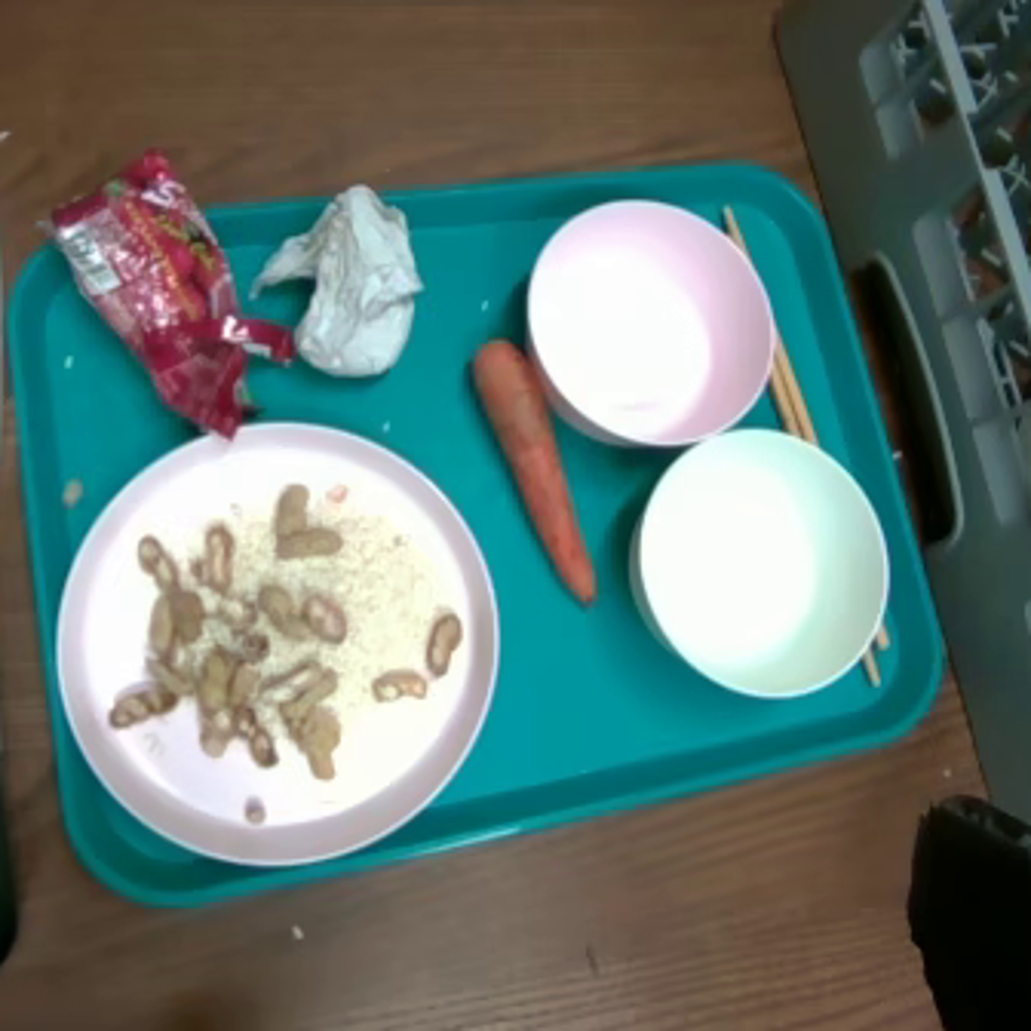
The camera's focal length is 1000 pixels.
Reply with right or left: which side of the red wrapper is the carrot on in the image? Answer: right
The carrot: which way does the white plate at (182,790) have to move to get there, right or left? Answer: right
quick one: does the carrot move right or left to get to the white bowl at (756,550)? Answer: right
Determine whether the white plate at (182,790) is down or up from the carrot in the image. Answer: down
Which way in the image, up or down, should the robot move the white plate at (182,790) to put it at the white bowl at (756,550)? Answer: up
